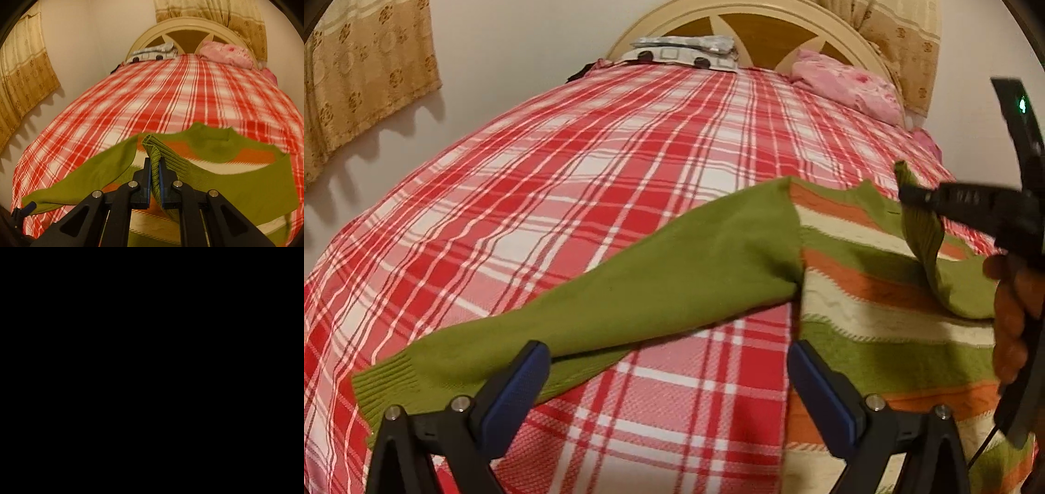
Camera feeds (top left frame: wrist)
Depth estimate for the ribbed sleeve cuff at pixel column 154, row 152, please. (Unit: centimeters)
11.4 centimeters.
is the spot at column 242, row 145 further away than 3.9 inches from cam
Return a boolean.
True
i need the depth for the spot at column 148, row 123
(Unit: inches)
13.1 inches.
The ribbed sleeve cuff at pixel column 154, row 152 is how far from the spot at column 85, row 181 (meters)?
0.214 meters.
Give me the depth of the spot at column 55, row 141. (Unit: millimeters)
363 millimeters.
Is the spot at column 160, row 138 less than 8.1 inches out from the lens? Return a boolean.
False
